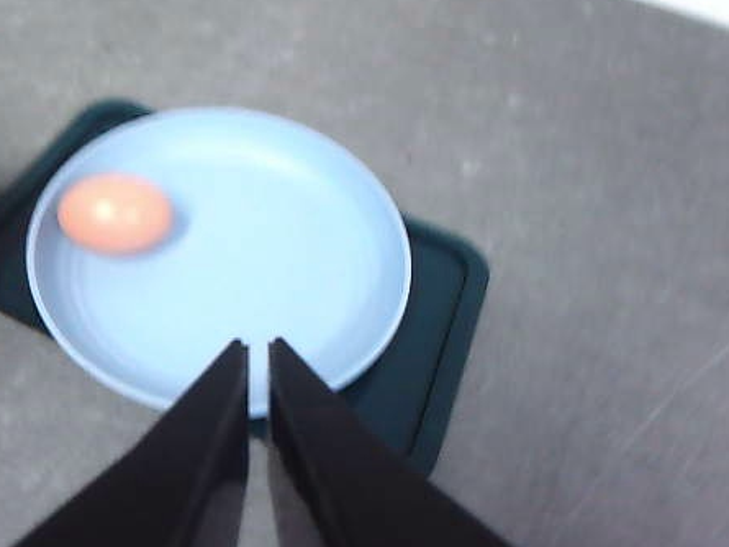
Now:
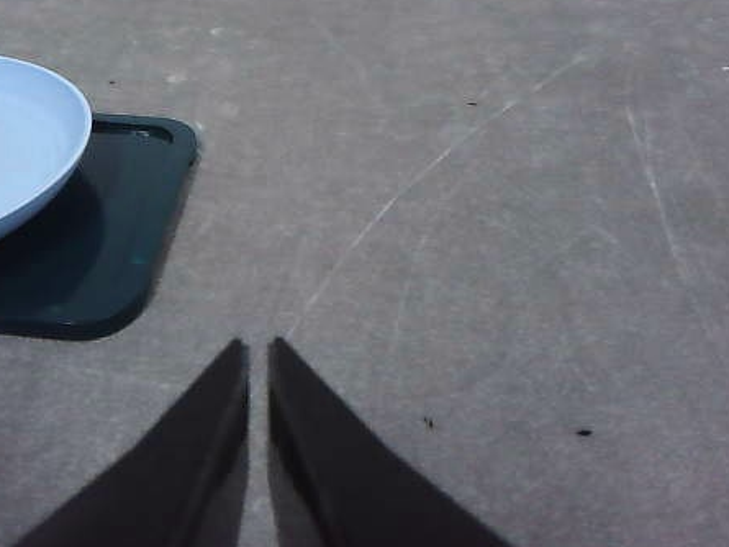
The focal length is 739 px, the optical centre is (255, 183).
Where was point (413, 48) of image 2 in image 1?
[716, 179]
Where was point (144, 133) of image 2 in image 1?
[440, 252]
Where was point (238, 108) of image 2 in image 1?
[528, 229]
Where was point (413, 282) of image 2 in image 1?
[668, 517]
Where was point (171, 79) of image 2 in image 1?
[465, 168]
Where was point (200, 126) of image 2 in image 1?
[490, 246]
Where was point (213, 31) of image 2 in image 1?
[511, 102]
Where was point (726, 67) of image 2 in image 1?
out of view
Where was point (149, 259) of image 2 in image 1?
[442, 426]
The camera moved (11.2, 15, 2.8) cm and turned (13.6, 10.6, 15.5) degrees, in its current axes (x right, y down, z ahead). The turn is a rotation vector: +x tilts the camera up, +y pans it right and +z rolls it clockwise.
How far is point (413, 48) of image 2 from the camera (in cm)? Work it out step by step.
In image 1: (716, 179)
Lens distortion: small
Corrected for the turn = (716, 179) rotated by (-13.6, -10.6, -15.5) degrees = (554, 251)
Disparity in y = 251 − 48 = 203 px
Pixels from centre = 251 − 183 = 68 px
Depth = (focal length × move down − pixels from centre × move ahead) ÷ disparity = (739 × 15 − 68 × 2.8) ÷ 203 = (11085 − 190.4) ÷ 203 = 10894.6 ÷ 203 = 53.7 cm
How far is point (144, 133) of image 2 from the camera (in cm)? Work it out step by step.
In image 1: (440, 252)
Lens distortion: small
Corrected for the turn = (440, 252) rotated by (-13.6, -10.6, -15.5) degrees = (341, 394)
Disparity in y = 394 − 133 = 261 px
Pixels from centre = 394 − 183 = 211 px
Depth = (focal length × move down − pixels from centre × move ahead) ÷ disparity = (739 × 15 − 211 × 2.8) ÷ 261 = (11085 − 590.8) ÷ 261 = 10494.2 ÷ 261 = 40.2 cm
